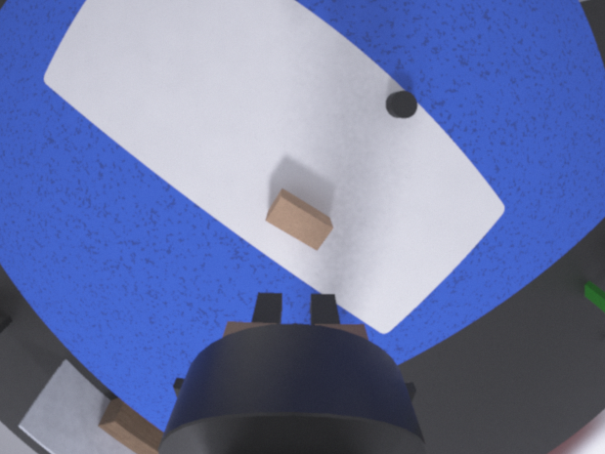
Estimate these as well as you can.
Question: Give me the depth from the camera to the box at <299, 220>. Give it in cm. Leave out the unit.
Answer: 32.0

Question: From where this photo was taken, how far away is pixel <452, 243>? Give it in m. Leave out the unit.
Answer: 0.377

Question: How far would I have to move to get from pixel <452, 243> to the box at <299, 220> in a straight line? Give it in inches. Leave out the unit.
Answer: 8.4

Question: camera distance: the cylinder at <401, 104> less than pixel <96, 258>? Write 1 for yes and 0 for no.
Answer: 1

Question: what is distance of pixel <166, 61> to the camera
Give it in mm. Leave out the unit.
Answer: 289

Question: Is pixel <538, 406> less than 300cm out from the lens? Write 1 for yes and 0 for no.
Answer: 1

